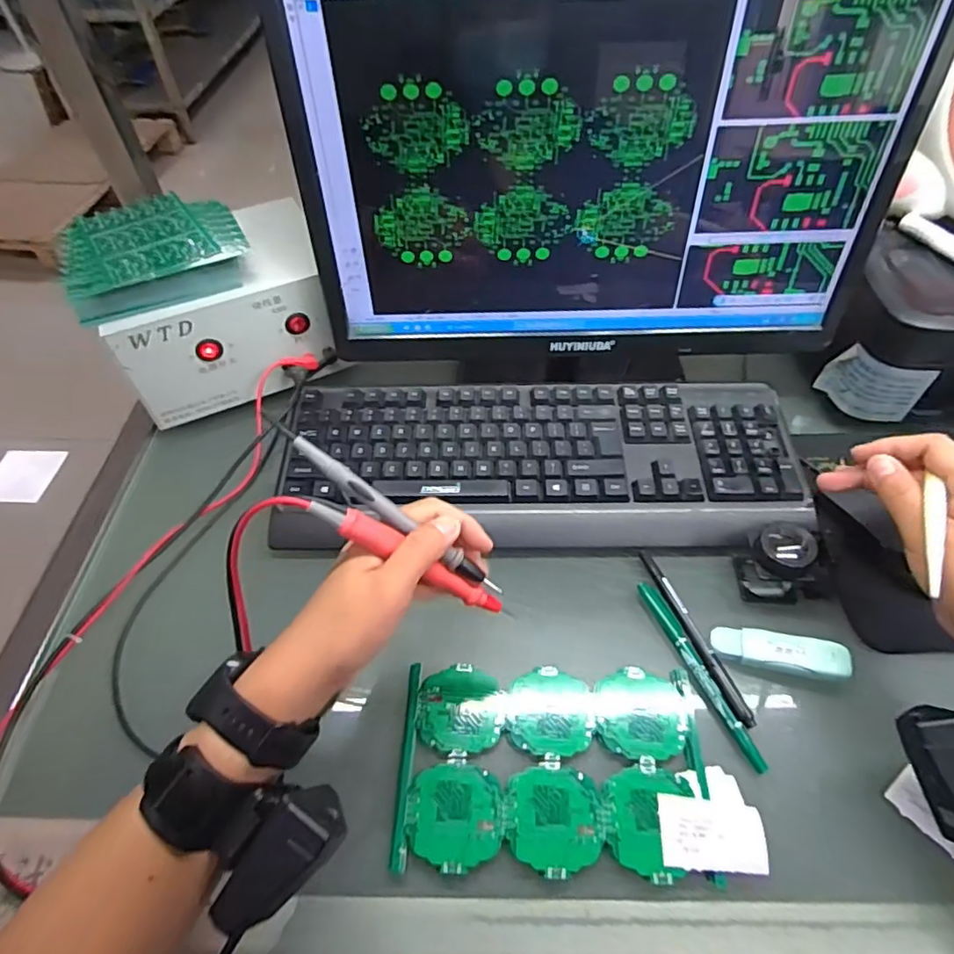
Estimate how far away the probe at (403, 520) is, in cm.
31.9
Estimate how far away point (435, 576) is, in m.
0.311
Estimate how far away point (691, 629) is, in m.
0.405
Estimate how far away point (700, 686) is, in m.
0.391
